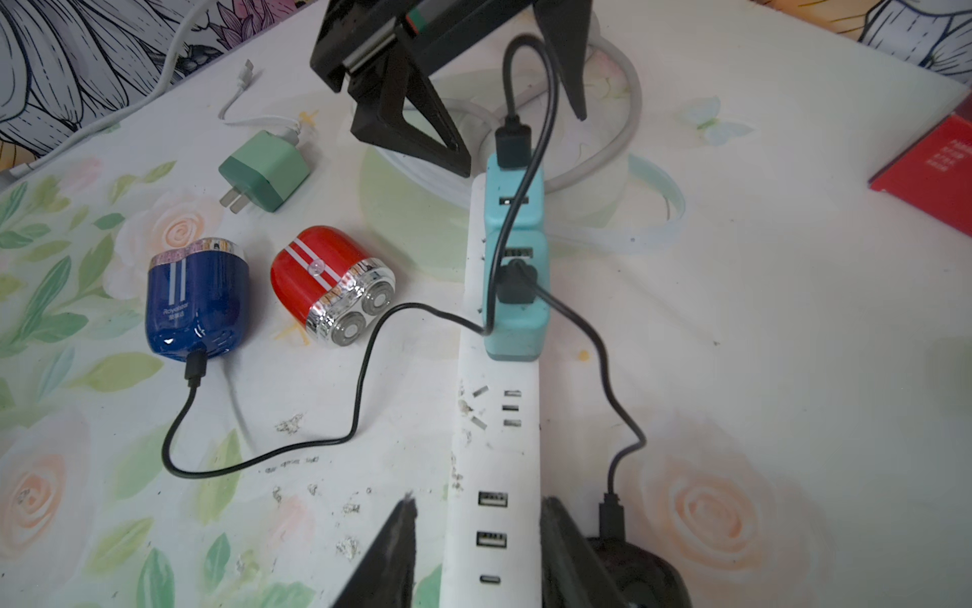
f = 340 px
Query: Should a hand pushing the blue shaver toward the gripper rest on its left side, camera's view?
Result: yes
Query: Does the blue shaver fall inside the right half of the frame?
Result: no
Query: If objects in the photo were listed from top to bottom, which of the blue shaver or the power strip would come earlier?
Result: the blue shaver
